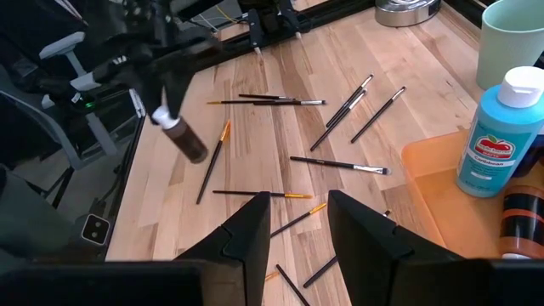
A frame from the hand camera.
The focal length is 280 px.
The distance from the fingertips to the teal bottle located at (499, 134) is 23.4 cm.
